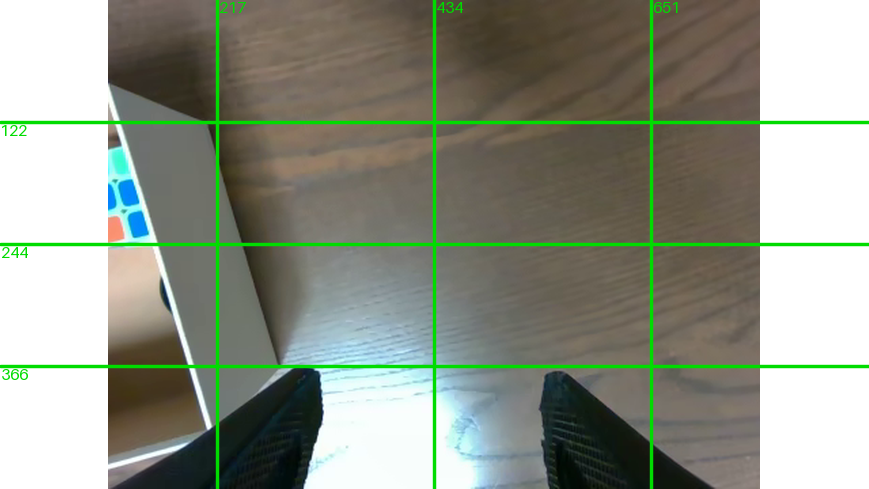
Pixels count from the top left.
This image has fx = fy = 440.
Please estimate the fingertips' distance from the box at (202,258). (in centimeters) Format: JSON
{"estimate_cm": 20.5}
